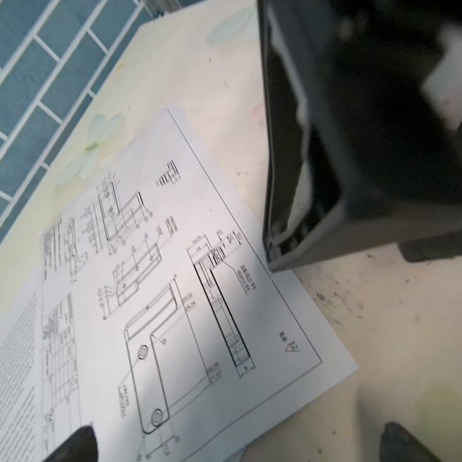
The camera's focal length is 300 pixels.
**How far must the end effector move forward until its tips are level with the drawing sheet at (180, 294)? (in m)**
Around 0.100 m to go.

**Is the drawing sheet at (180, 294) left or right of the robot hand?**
Left!

